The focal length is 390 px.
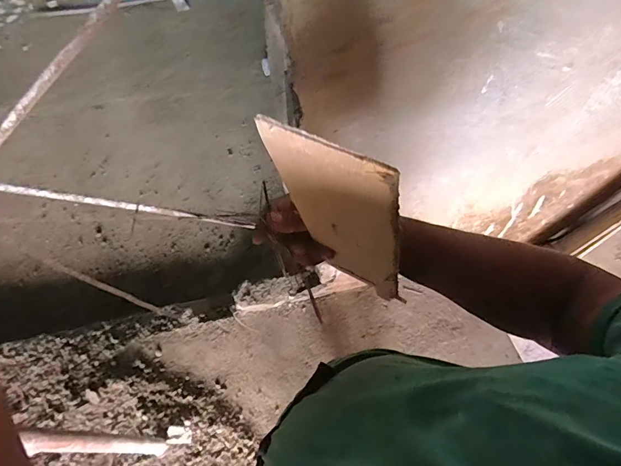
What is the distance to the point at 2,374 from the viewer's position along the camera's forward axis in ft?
4.621

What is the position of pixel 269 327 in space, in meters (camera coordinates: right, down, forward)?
(-0.147, 0.341, 1.423)

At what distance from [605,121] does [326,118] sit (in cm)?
72.1

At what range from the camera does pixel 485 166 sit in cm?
97.2

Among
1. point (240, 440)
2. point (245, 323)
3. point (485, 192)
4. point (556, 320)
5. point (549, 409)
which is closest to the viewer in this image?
point (549, 409)

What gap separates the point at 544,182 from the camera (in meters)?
1.132

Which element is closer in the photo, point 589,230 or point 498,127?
point 498,127

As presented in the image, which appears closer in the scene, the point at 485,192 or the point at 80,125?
the point at 485,192

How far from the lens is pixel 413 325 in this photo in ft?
4.625

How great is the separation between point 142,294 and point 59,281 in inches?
14.49

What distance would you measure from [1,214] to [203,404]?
1.303 meters

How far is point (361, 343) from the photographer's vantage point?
1437mm

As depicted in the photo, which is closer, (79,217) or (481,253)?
(481,253)

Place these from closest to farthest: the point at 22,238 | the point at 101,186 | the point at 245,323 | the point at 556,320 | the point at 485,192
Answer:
the point at 556,320 < the point at 485,192 < the point at 245,323 < the point at 22,238 < the point at 101,186

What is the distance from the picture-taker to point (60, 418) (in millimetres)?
1301

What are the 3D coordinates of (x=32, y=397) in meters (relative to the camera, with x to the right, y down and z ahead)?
(-0.928, 0.551, 1.354)

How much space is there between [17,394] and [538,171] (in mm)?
1797

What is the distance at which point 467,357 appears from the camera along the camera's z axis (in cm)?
130.9

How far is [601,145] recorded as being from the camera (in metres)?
1.013

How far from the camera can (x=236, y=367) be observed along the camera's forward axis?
4.519 ft

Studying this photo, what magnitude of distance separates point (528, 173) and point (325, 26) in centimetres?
75.5

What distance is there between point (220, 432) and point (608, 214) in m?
1.525

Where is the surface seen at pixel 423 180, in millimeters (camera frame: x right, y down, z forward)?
(293, -135, 993)
